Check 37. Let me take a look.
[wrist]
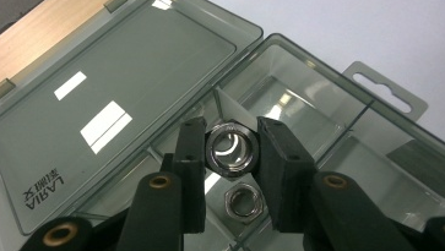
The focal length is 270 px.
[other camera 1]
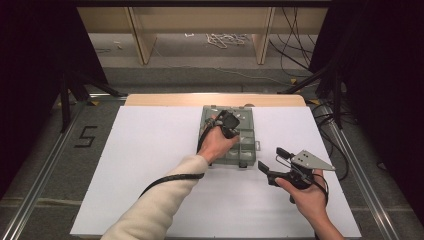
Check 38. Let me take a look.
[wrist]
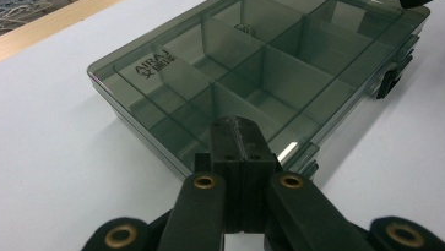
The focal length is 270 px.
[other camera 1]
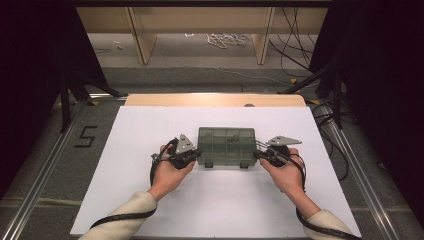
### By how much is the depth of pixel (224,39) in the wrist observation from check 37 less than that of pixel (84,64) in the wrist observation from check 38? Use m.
0.04 m

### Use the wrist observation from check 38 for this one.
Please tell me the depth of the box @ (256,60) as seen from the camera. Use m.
0.18 m

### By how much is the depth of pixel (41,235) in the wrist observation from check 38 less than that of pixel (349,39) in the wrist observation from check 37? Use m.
0.05 m

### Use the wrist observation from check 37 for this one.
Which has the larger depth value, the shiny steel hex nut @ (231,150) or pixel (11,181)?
pixel (11,181)

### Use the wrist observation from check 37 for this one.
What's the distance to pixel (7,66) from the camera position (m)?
0.25 m

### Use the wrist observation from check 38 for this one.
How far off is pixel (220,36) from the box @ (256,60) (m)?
0.04 m

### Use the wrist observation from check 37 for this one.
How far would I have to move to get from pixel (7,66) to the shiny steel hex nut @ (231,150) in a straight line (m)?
0.27 m

